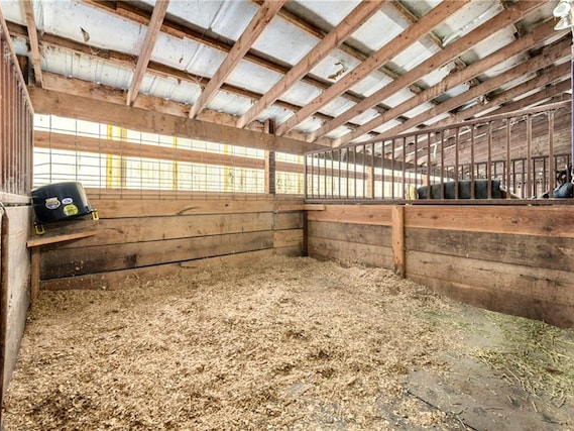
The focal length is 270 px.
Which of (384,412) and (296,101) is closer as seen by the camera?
(384,412)

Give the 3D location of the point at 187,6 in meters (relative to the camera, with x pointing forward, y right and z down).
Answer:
(1.94, -0.72, -1.50)

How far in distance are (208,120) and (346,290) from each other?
2452mm

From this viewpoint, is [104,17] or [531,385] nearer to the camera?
[531,385]

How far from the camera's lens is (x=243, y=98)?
315 cm

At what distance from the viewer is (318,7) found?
7.02 feet

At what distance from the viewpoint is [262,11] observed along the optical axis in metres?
1.96

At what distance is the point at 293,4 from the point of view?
6.89ft

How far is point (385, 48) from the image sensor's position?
2.54 m

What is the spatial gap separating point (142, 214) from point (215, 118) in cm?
148

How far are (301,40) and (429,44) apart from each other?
1.37 metres

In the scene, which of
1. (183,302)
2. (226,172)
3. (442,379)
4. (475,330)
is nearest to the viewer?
(442,379)

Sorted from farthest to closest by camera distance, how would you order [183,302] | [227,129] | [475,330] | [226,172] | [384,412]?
[226,172], [227,129], [183,302], [475,330], [384,412]

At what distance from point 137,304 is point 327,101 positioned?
8.95ft

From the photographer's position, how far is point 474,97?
3.75 m

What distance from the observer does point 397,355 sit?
1.40 metres

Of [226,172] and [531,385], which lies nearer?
[531,385]

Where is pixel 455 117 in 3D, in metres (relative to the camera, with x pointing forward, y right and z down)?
(4.60, 2.83, -1.65)

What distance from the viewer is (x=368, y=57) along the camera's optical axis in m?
2.74

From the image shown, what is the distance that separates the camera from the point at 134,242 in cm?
244

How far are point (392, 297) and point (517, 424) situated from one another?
4.16 ft

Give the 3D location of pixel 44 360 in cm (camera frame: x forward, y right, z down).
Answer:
(127, -114, 69)

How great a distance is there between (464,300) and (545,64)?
311 centimetres
